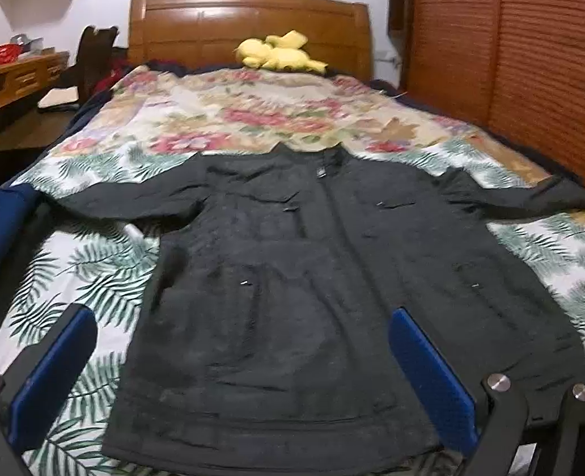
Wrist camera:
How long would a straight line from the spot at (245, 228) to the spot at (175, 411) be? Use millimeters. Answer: 302 millimetres
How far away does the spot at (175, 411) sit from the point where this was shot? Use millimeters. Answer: 214 millimetres
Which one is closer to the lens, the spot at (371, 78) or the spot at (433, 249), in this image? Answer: The spot at (433, 249)
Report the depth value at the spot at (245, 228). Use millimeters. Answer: 483 millimetres
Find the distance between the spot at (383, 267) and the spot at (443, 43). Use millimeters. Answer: 1461 millimetres
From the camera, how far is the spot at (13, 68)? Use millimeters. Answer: 1045 millimetres
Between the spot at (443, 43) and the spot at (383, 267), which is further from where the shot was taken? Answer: The spot at (443, 43)
